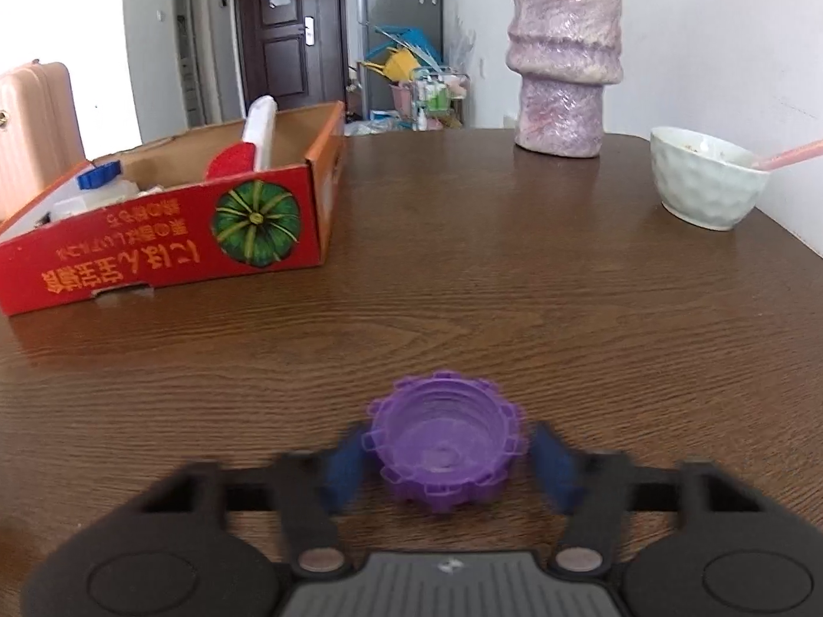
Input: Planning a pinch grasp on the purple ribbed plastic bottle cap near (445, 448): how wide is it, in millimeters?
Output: 47
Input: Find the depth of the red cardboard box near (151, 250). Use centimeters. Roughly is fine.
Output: 24
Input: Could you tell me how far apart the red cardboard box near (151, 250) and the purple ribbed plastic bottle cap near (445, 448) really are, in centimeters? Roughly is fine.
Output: 24
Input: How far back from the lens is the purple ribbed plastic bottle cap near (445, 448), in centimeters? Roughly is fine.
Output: 14
